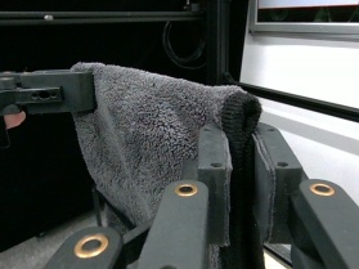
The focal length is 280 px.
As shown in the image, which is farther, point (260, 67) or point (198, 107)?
point (260, 67)

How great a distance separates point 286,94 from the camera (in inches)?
42.67

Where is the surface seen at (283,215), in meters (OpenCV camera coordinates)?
(0.031, 0.024, 0.079)

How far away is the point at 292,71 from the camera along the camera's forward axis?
132.7 cm

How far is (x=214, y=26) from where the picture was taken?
1266mm

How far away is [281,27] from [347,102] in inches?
18.66

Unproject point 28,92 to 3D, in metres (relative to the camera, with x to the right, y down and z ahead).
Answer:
(-0.087, -0.025, 0.172)

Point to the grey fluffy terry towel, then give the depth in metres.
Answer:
(145,133), 0.147 metres

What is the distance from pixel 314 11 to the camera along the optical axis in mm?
1149

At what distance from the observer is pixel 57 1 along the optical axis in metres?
1.002

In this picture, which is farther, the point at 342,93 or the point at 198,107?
the point at 342,93

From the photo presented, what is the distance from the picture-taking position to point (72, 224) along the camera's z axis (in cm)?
145.6

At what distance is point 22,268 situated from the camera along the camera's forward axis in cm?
133.1

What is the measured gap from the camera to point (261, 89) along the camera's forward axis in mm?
1193

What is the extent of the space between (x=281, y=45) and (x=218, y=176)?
1.434 meters

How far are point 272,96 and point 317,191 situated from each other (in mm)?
1149

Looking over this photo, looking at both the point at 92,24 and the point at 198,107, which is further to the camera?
the point at 92,24

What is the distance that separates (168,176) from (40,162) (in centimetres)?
123.6
